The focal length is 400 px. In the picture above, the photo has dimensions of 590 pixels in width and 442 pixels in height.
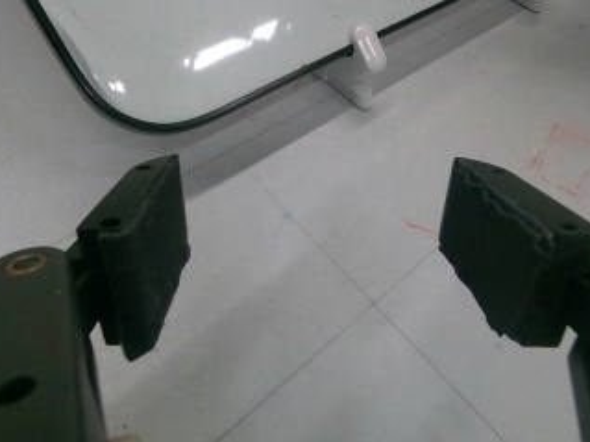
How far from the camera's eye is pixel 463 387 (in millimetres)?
138

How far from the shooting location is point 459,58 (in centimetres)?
23.9

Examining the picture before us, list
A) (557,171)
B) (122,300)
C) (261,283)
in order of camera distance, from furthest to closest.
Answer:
1. (557,171)
2. (261,283)
3. (122,300)

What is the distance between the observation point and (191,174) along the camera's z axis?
0.173 metres

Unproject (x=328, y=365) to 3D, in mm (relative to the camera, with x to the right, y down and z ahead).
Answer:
(11, 49, 137)

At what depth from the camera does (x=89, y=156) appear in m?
0.173

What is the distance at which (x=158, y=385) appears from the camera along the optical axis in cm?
12.7

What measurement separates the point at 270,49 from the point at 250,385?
12.8 centimetres

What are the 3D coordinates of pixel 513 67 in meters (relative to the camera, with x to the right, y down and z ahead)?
(0.130, -0.092, 0.239)

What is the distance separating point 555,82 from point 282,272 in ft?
0.676

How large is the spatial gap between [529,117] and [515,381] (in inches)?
5.72

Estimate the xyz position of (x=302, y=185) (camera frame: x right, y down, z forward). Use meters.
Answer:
(0.003, -0.015, 0.176)

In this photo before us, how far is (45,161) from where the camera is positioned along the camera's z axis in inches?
6.67

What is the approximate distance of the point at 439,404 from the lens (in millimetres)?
134

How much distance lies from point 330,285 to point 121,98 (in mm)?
100

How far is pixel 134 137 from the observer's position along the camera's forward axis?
18.1 cm

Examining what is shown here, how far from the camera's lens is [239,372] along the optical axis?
132mm

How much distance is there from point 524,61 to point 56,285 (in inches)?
10.78

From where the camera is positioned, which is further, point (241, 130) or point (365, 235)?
point (241, 130)

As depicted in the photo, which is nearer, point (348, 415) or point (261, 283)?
point (348, 415)

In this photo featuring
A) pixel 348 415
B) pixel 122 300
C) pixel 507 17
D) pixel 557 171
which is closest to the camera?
pixel 122 300

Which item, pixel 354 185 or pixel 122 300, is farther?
pixel 354 185

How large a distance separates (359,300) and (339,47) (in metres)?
0.110
